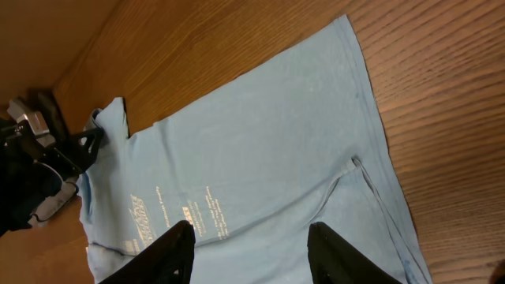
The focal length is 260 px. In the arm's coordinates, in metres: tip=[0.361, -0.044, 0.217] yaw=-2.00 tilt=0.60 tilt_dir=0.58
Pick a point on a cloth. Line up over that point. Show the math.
Cloth: at (248, 165)
Where the gripper would land: (350, 151)
Error right in the image ~ -0.137 m
Error up in the image ~ -0.033 m
Image right, in the arm's axes = (cos(yaw), sin(yaw)) = (cos(-2.00), sin(-2.00)) = (-0.416, -0.909)
Image up, in the arm's axes = (-sin(yaw), cos(yaw)) = (0.909, -0.416)
Move = error right * image right + error up * image up = -0.137 * (-0.416, -0.909) + (-0.033) * (0.909, -0.416) = (0.027, 0.138) m
Target = tip + move = (0.361, -0.044) + (0.027, 0.138) = (0.388, 0.094) m
Length of the move = sqrt(0.027**2 + 0.138**2) = 0.141 m
Lined up already (within 0.02 m)? 0.141 >= 0.02, so no
